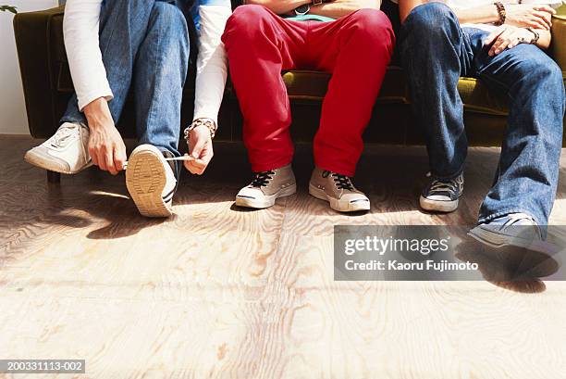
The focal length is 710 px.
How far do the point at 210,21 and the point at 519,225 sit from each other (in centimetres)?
102

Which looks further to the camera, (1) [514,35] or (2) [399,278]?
(1) [514,35]

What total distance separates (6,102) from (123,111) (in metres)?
1.07

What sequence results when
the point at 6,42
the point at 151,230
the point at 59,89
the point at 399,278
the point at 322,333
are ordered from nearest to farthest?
1. the point at 322,333
2. the point at 399,278
3. the point at 151,230
4. the point at 59,89
5. the point at 6,42

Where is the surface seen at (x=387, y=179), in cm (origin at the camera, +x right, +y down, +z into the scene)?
(35, -3, 241)

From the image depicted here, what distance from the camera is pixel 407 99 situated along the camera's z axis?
2113mm

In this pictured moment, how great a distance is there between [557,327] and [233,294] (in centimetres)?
61

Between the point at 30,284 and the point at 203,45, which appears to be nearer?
the point at 30,284

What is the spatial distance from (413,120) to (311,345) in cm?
115

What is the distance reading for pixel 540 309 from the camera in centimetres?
139

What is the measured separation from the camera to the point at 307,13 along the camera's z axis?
7.18ft

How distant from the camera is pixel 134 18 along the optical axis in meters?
1.92

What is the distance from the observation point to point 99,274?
1.50 metres

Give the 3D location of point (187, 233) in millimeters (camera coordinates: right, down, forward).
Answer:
(-239, 111, 1785)

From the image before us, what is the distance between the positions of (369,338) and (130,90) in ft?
3.65

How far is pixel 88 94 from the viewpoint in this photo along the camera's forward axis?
1.85 meters

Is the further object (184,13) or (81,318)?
(184,13)

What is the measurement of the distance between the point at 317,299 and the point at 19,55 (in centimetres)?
133

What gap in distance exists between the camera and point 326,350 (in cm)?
120

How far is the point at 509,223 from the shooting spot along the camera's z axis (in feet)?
5.22

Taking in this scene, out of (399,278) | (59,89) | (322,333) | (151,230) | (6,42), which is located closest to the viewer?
(322,333)

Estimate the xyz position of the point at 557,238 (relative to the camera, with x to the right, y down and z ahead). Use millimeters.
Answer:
(690, 123, 1795)

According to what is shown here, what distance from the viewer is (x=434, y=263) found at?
5.31ft
